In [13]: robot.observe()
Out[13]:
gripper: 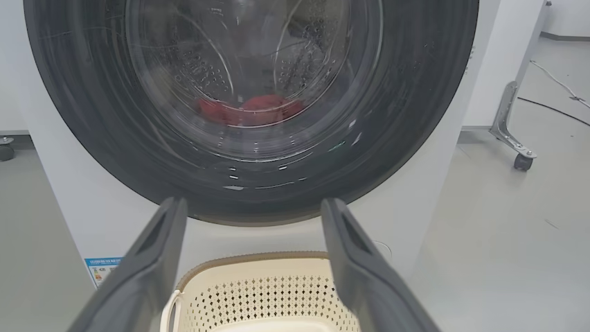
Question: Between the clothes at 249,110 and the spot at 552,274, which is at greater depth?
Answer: The spot at 552,274

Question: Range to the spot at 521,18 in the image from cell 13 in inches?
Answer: 37.9 inches

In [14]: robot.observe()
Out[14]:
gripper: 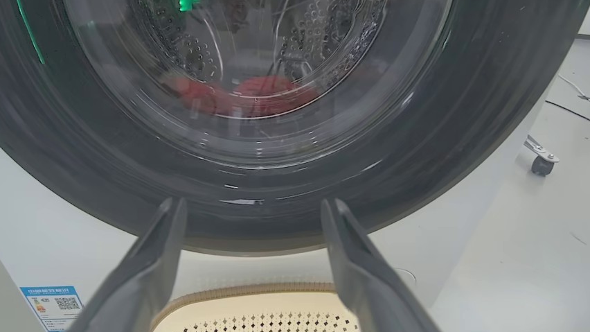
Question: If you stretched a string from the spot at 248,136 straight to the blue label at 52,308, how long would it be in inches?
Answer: 12.7 inches

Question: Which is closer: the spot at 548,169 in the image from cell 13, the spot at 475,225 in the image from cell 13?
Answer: The spot at 475,225 in the image from cell 13

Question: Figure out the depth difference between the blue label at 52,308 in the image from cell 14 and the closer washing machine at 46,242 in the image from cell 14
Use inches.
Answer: 2.4 inches

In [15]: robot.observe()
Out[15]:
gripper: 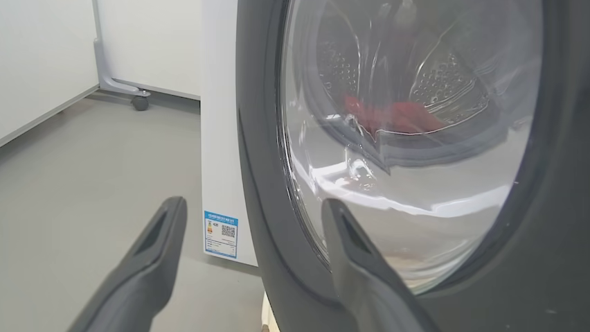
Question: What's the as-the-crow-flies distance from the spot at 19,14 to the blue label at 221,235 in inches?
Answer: 29.4 inches

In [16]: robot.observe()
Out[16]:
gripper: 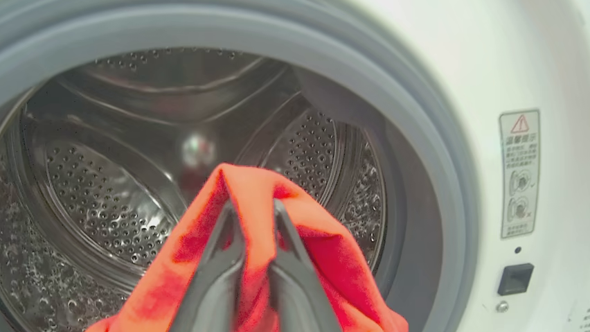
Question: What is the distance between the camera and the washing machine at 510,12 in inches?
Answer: 5.4 inches

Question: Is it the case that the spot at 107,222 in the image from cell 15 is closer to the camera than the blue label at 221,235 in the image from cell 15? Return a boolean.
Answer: False

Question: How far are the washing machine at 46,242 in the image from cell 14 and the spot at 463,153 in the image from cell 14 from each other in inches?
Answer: 16.0 inches

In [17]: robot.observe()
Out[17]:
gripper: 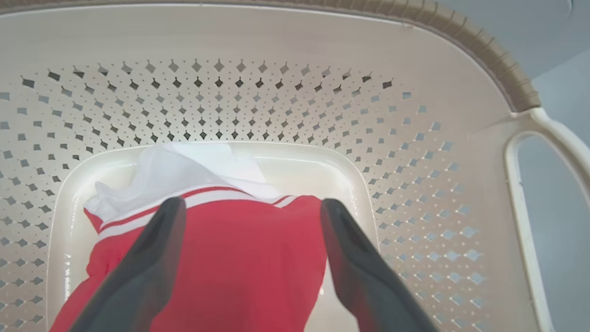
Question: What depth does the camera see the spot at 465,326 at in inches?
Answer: 6.5 inches

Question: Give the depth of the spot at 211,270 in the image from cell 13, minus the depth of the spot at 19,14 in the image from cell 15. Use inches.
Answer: -9.4 inches

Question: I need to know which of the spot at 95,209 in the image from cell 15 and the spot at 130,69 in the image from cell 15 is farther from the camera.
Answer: The spot at 130,69 in the image from cell 15

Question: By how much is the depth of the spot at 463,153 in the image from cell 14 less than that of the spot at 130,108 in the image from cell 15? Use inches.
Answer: 32.2 inches

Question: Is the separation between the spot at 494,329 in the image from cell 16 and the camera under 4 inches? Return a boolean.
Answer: False

